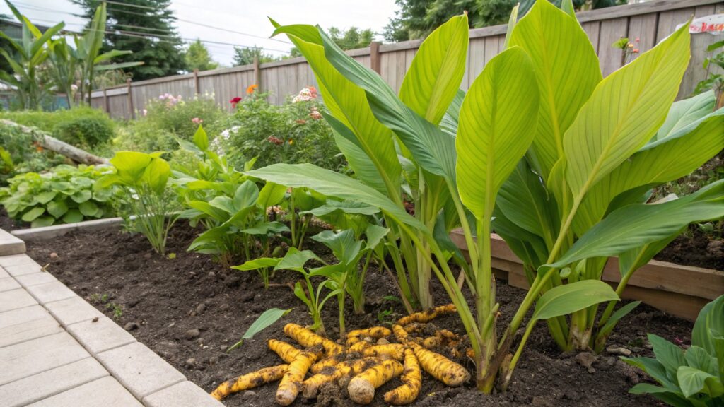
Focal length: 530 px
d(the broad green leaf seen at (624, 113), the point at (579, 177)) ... 14.2 centimetres
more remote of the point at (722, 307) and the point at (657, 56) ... the point at (722, 307)
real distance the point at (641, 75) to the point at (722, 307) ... 49.2 centimetres
